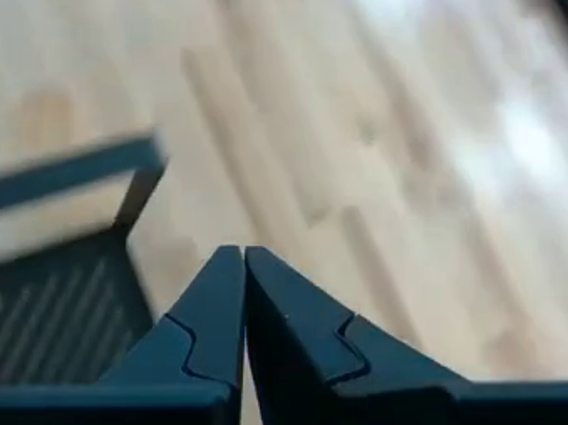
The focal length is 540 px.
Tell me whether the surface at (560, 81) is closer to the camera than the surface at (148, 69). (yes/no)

no

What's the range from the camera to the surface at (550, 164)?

51.5 cm

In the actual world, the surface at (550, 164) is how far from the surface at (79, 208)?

40.7 cm

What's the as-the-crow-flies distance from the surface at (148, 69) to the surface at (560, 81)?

39.8 cm

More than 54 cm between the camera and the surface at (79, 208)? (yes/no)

no

